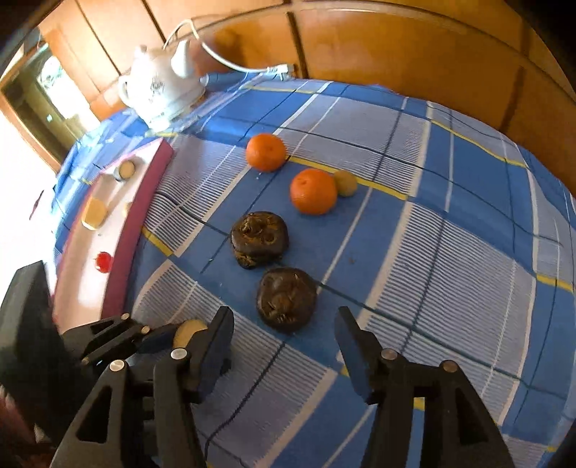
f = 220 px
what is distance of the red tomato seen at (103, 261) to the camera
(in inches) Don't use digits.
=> eight inches
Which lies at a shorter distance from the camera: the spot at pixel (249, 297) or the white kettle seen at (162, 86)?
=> the spot at pixel (249, 297)
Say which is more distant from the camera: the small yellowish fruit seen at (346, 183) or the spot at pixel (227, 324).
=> the small yellowish fruit seen at (346, 183)
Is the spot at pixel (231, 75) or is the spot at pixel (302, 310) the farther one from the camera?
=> the spot at pixel (231, 75)
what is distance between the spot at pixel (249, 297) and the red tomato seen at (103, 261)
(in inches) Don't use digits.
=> seven inches
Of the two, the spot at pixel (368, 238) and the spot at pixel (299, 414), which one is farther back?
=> the spot at pixel (368, 238)
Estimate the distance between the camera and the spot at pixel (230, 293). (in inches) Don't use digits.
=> seven inches
